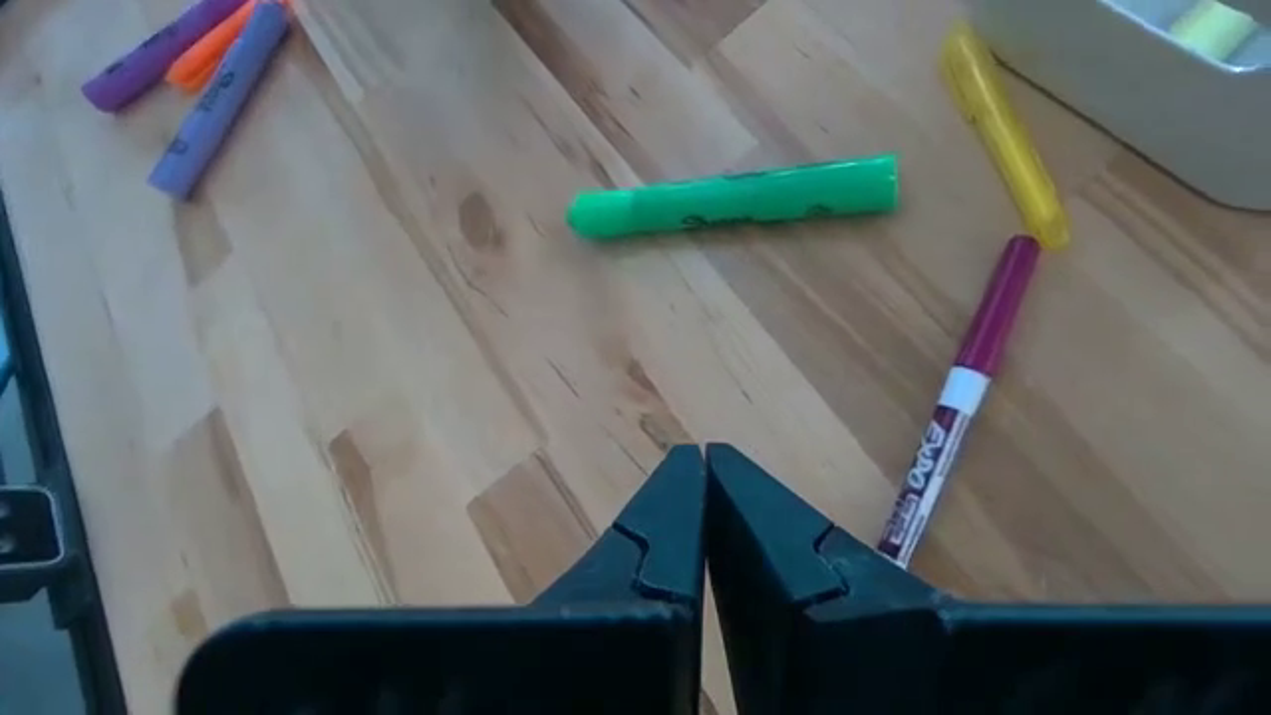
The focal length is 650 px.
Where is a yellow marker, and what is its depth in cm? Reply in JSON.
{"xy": [968, 62], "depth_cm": 22.2}
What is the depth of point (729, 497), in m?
0.084
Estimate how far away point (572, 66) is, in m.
0.288
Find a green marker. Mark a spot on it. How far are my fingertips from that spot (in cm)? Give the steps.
Where the fingertips would meet: at (711, 468), depth ≈ 10.9 cm
Green marker: at (848, 187), depth ≈ 21.9 cm
Forward = object depth - fingertip depth = 21.9 - 10.9 = 11.0 cm
Right of the fingertips ≈ 5.8 cm
Down from the fingertips ≈ -7.7 cm
Distance = √(forward² + right² + down²) = √(11.0² + 5.8² + (-7.7)²) = 14.6 cm
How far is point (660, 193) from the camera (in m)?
0.241
